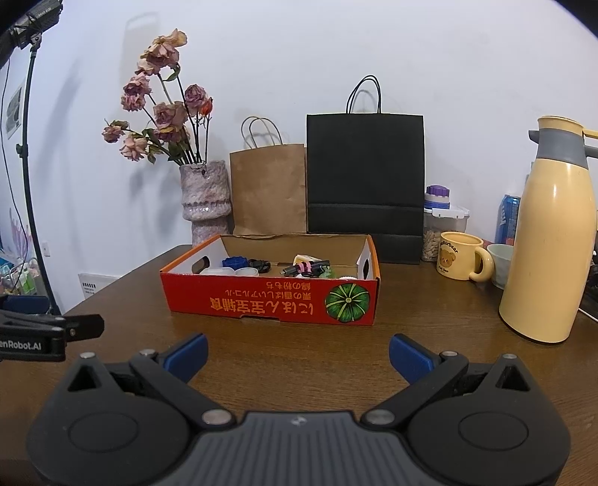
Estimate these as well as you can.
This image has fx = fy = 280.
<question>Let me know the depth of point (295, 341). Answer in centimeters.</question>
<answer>34.8 cm</answer>
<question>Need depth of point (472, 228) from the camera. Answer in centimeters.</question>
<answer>63.7 cm</answer>
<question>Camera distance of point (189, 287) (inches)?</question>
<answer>15.7 in</answer>
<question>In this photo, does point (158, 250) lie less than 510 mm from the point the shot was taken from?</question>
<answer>No</answer>
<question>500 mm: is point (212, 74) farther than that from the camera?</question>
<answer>Yes</answer>
